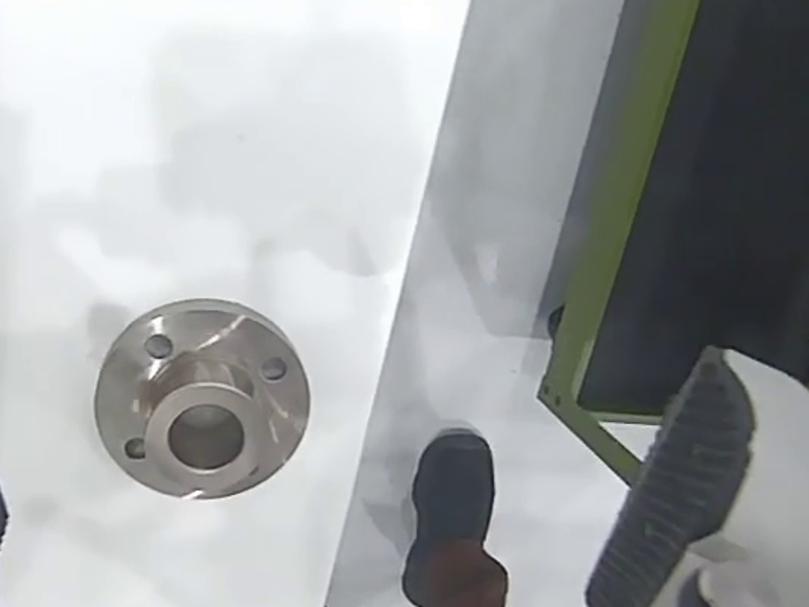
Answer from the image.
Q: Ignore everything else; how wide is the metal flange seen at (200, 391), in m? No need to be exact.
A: 0.05
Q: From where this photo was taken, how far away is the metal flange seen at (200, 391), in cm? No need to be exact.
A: 17
